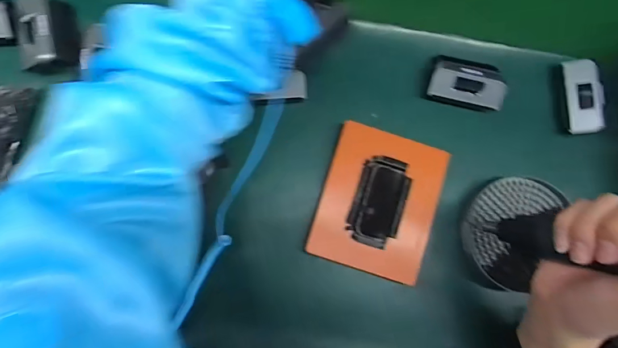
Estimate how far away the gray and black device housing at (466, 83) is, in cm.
42.4
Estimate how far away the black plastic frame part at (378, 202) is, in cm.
40.3
